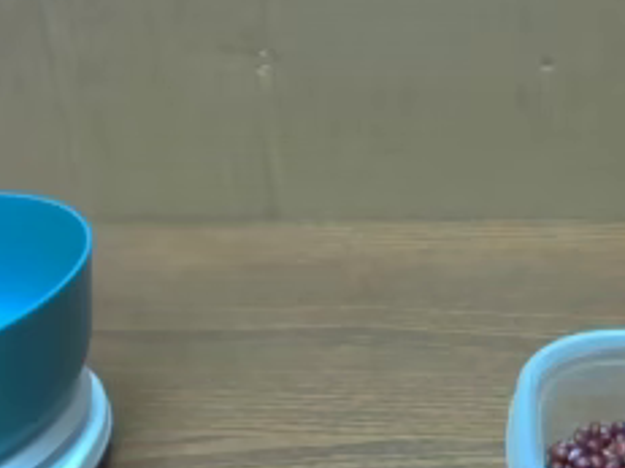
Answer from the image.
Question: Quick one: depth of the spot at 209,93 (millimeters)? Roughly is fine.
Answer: Maybe 630 mm.

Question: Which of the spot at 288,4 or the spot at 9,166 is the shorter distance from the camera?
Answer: The spot at 288,4 is closest.

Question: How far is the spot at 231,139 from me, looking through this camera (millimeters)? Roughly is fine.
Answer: The camera is 642 mm from the spot at 231,139.

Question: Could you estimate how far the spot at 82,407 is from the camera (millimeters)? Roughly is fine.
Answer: 400 mm from the camera.

